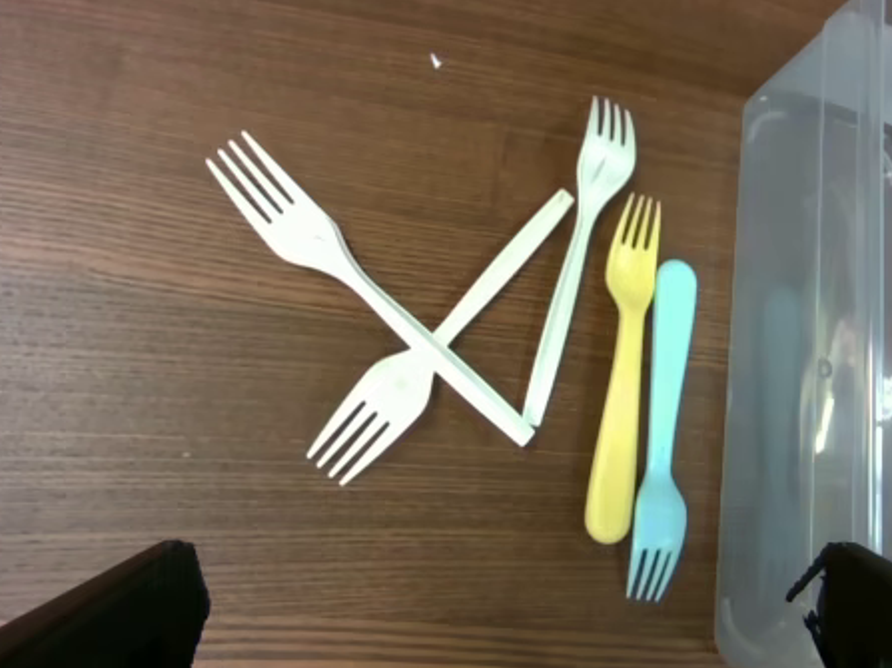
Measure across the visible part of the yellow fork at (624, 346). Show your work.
Physical span ≈ 16.4 cm
Edge pixels: (607, 543), (638, 198)
Span in pixels = √((638 - 607)² + (543 - 198)²) = 346 px
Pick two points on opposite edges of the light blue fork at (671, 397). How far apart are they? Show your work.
Physical span ≈ 15.7 cm
Edge pixels: (652, 601), (684, 264)
Span in pixels = √((684 - 652)² + (601 - 264)²) = 339 px
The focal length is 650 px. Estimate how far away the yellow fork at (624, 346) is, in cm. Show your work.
Distance from the camera = focal length × physical span / span in pixels = 650 × 16.4 / 346 = 30.8 cm
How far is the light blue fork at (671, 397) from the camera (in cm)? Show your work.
Distance from the camera = focal length × physical span / span in pixels = 650 × 15.7 / 339 = 30.1 cm
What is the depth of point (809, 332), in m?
0.27
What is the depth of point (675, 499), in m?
0.29
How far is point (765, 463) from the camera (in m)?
0.31
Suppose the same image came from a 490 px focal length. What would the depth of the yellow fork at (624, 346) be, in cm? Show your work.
Distance from the camera = focal length × physical span / span in pixels = 490 × 16.4 / 346 = 23.2 cm
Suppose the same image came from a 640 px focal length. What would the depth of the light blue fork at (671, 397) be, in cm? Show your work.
Distance from the camera = focal length × physical span / span in pixels = 640 × 15.7 / 339 = 29.6 cm
